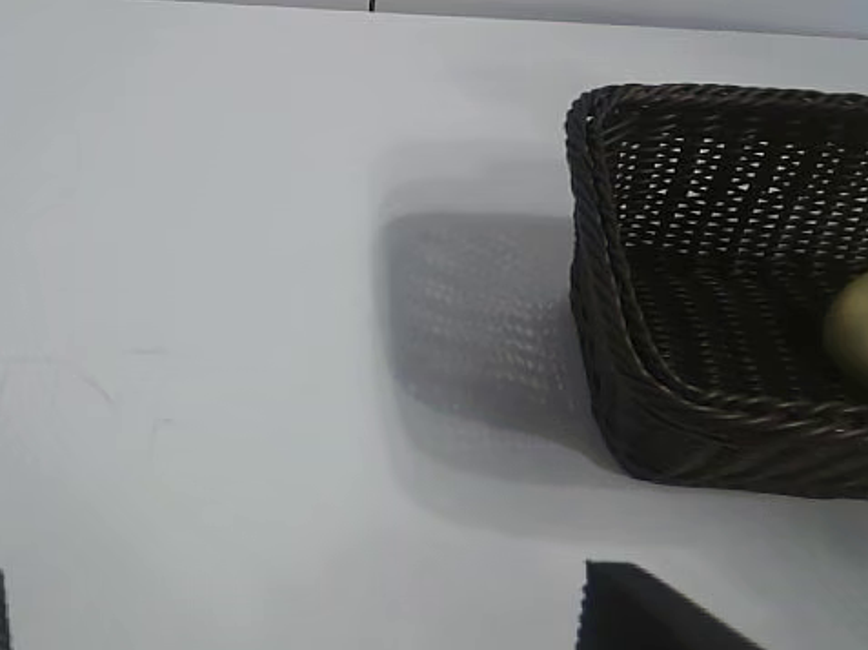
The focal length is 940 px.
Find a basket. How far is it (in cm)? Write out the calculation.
Pixel: (725, 197)
Edge pixels: (719, 86), (719, 487)
Size in pixels = 487 - 86 = 401 px
Physical size ≈ 19.2 cm
Distance = focal length * physical size / size in pixels = 940 * 19.2 / 401 = 45.0 cm
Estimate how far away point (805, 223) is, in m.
0.495
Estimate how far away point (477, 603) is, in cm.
38.7
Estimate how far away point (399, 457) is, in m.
0.431
